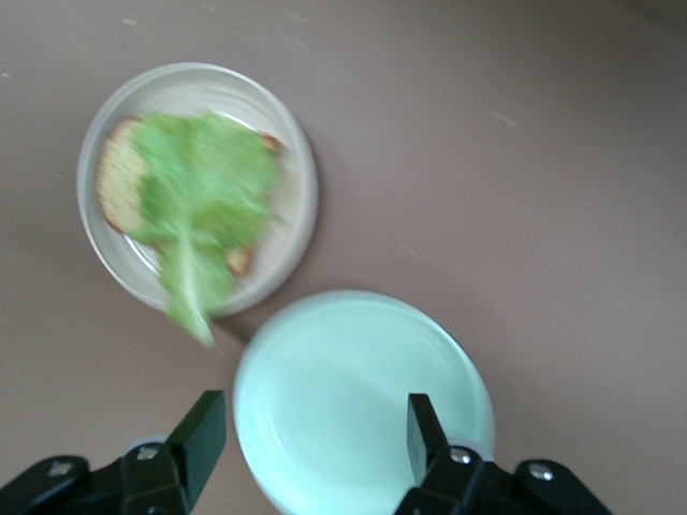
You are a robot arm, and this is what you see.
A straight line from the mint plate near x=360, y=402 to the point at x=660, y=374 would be 232mm long.
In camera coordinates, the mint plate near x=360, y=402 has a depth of 341mm.
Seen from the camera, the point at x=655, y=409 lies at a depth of 316mm.
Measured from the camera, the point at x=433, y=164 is 328mm away.
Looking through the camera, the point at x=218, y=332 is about 359mm away.
